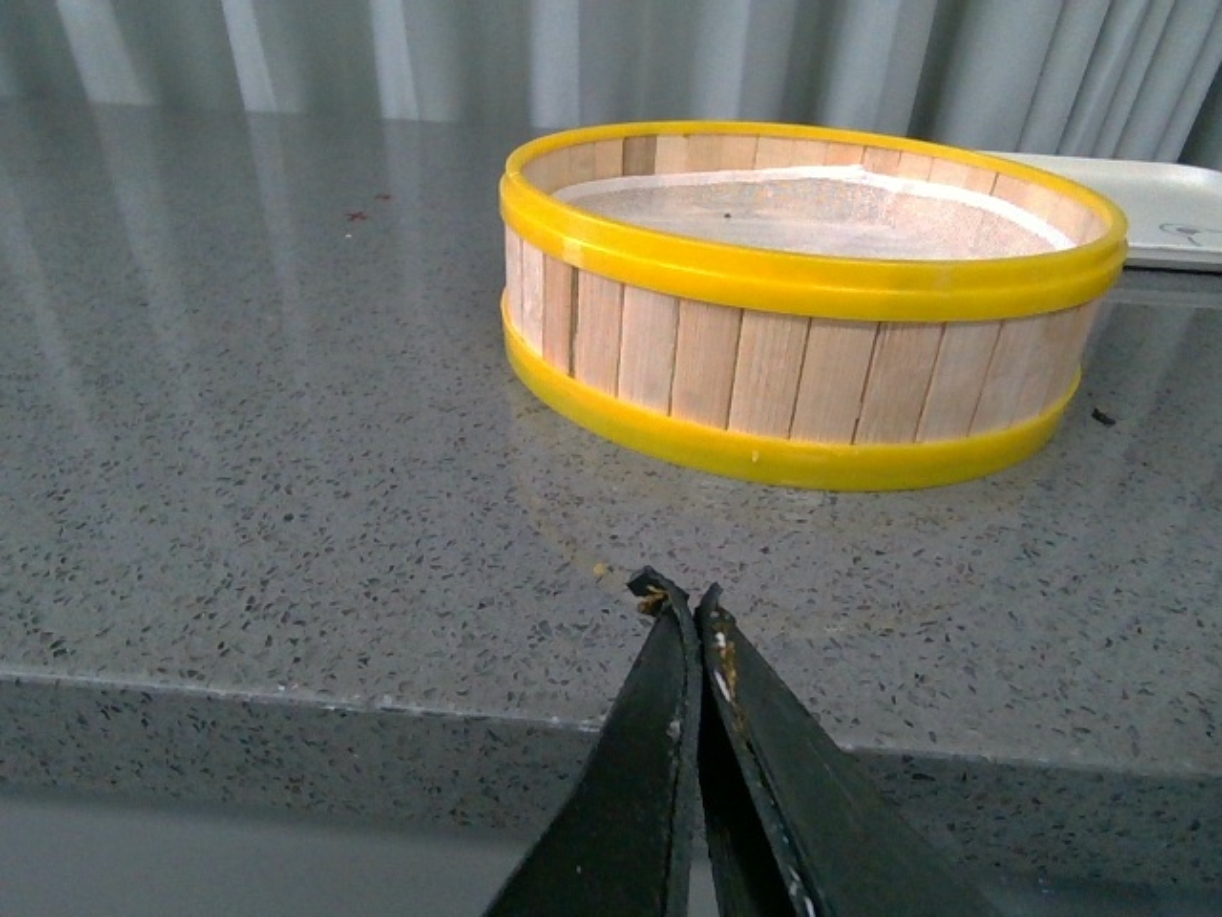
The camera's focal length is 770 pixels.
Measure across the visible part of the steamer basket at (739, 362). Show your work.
Real span ≈ 18.6 cm
Edges: (506, 271), (1086, 340)
Span in pixels = √((1086 − 506)² + (340 − 271)²) = 584 px
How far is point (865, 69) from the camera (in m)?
0.68
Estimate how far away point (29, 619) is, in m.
0.17
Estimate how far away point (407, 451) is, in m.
0.23
